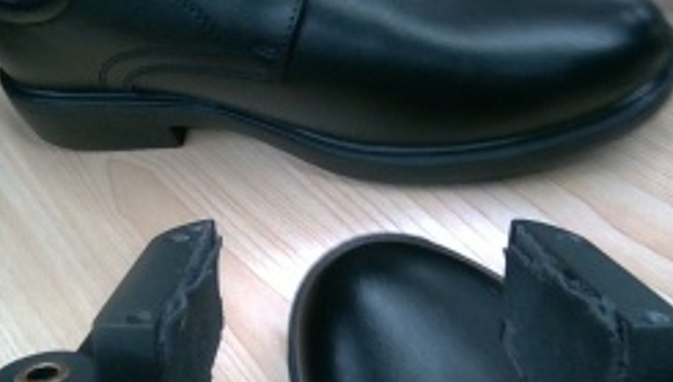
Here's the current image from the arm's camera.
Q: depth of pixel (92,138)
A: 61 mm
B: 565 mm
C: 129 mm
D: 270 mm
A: D
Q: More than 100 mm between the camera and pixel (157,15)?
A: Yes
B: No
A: A
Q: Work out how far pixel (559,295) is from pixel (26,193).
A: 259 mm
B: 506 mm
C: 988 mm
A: A
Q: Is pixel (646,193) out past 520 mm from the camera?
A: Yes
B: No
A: B
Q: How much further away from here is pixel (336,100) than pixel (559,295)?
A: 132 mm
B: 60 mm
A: A
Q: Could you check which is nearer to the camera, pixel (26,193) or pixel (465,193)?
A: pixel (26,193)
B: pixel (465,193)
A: B
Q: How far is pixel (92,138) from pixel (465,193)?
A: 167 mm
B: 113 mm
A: A
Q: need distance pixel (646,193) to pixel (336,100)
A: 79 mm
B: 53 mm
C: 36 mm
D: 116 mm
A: D
